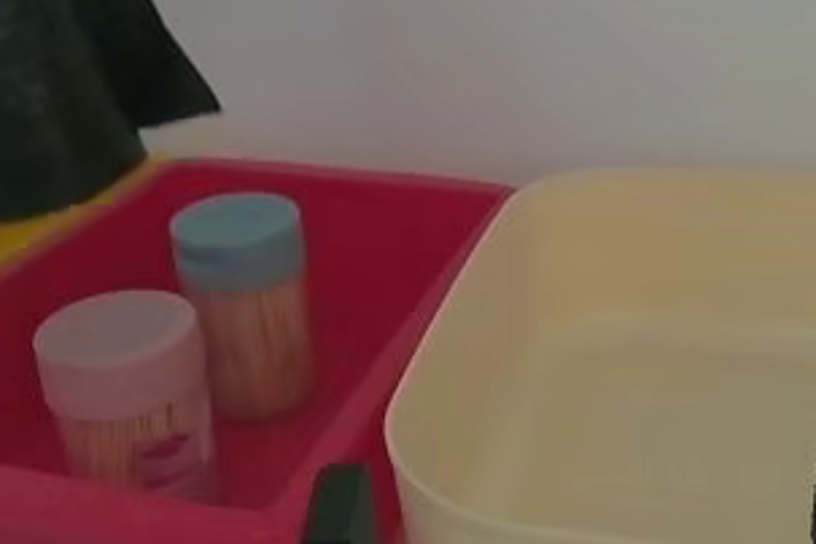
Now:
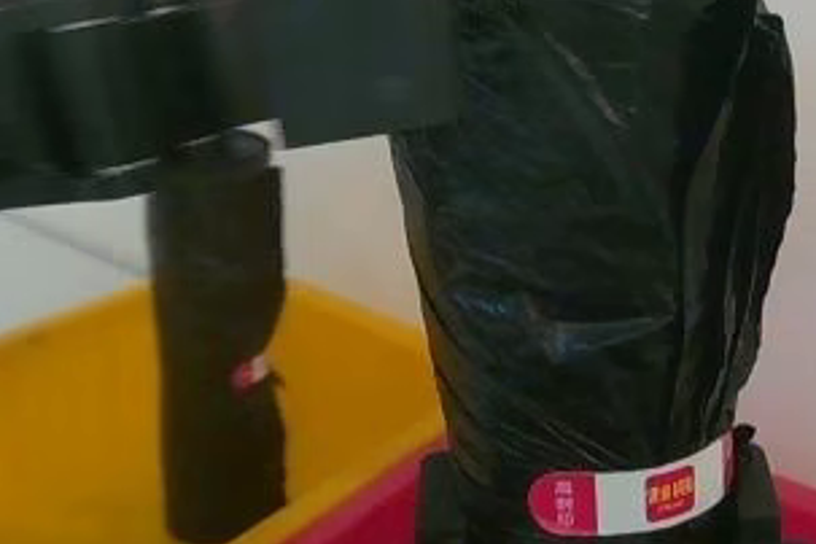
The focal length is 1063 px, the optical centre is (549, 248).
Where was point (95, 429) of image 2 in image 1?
out of view
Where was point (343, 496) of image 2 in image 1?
[24, 245]
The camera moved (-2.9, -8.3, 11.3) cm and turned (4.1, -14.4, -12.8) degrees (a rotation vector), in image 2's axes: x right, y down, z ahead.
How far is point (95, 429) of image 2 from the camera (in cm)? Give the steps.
Same point in image 1: out of view, so can't triangulate
Depth by eye ≈ 42.4 cm
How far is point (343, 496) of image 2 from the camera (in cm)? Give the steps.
Same point in image 1: (24, 245)
Lens distortion: small
With the camera's turn undone = (24, 245) rotated by (-4.1, 14.4, 12.8) degrees = (328, 240)
Shift in y = 240 - 496 = -256 px
Pixels from centre = 240 - 248 = -8 px
Depth = (focal length · move down - pixels from centre · move ahead) / shift = (1063 · (-8.3) - (-8) · 11.3) / (-256) = (-8822.9 - (-90.4)) / (-256) = -8732.5 / (-256) = 34.1 cm
